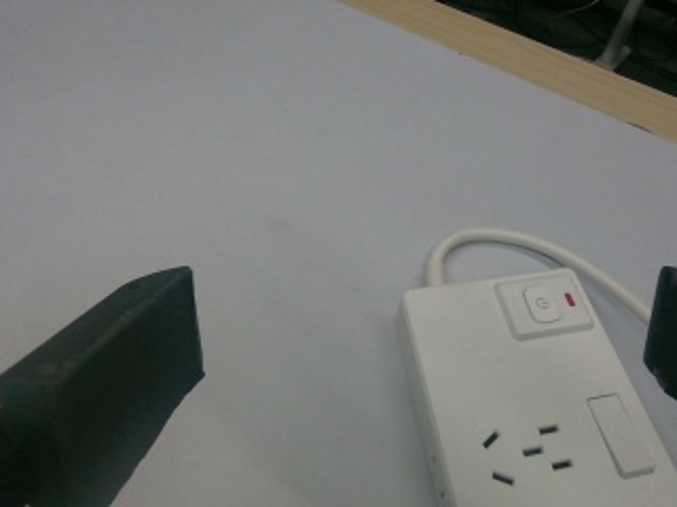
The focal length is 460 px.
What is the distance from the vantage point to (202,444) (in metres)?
0.193

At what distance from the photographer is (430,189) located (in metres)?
0.275

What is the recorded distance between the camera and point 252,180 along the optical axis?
0.281 m

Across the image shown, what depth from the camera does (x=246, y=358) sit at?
215 mm

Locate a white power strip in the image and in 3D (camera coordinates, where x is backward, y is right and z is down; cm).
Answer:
[544, 421], at (-17.0, 7.9, 6.5)

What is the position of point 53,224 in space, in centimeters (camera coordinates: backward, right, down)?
(-26.3, -15.4, -1.6)

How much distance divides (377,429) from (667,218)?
0.700 feet

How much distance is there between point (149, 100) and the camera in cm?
32.8

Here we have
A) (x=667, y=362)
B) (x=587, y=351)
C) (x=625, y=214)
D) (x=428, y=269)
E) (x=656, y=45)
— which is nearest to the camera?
(x=667, y=362)

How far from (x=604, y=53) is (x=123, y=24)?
154.6 centimetres

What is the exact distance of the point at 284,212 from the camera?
0.874ft

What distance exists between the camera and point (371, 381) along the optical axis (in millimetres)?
207

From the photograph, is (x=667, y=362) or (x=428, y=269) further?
(x=428, y=269)

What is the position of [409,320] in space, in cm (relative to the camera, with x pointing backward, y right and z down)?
(-19.8, 3.1, 2.9)

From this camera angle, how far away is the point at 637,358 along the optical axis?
20.9 cm

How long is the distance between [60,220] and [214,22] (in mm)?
219

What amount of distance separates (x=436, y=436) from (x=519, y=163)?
18.9 cm

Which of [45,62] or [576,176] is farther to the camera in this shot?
[45,62]
